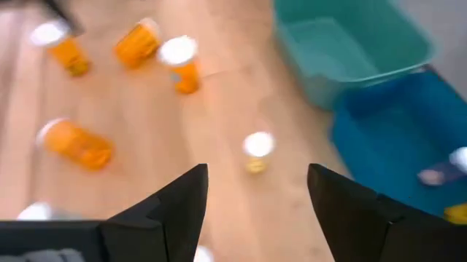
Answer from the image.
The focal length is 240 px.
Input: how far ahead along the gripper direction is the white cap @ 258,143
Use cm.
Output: about 11.9 cm
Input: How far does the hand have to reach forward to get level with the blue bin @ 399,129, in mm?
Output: about 191 mm
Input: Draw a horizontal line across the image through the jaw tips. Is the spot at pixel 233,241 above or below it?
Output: below
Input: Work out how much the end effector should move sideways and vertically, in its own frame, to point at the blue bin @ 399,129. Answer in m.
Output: right: 0.205 m / down: 0.048 m
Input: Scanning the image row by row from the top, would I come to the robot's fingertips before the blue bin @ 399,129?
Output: no
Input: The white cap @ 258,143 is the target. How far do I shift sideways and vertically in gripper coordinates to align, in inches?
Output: right: 0.5 in / down: 1.4 in
